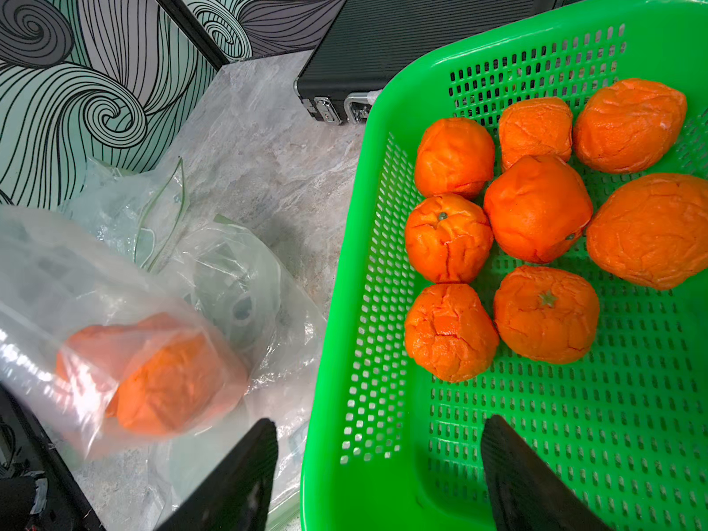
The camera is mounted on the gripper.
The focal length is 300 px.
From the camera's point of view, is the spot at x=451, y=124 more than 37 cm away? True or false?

False.

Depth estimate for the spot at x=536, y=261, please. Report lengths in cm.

21.4 cm from the camera.

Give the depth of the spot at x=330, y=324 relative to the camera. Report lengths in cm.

Depth: 20.1 cm.

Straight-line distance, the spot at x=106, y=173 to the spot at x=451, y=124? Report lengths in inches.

approx 26.3 in

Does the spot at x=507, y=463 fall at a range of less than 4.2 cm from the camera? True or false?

False.

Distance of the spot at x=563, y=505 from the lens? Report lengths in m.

It's roughly 0.059 m from the lens.

